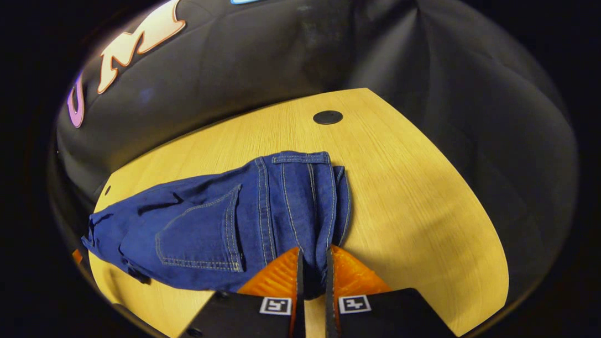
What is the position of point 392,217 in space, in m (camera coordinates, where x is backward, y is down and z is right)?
(-0.150, 0.053, 0.089)

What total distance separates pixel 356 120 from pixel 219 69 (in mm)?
297

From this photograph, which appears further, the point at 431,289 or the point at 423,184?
the point at 423,184

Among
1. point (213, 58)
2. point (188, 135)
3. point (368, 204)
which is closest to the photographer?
point (368, 204)

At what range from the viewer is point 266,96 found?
378mm

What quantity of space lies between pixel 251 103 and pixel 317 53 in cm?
19.8

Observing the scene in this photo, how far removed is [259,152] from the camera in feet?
0.875

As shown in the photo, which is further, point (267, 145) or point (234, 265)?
point (267, 145)

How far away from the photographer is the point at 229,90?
1.092 feet

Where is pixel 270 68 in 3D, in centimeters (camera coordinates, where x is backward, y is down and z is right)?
(-31.0, -23.9, -6.8)

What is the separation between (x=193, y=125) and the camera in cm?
38.6

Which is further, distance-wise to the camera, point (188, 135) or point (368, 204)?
point (188, 135)

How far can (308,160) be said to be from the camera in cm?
18.6

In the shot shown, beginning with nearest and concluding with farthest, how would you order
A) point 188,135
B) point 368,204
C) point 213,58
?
point 368,204, point 213,58, point 188,135

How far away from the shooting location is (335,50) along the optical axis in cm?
29.1

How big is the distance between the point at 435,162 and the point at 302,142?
0.193 metres

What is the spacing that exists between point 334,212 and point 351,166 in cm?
8.2

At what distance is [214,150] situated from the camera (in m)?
0.303

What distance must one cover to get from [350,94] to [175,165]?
42.3 centimetres

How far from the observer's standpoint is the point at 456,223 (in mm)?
121

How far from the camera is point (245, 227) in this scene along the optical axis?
14.9cm

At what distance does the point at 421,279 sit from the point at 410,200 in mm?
94

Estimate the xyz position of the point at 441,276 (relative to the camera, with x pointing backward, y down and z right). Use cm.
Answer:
(-8.9, 10.8, 12.3)
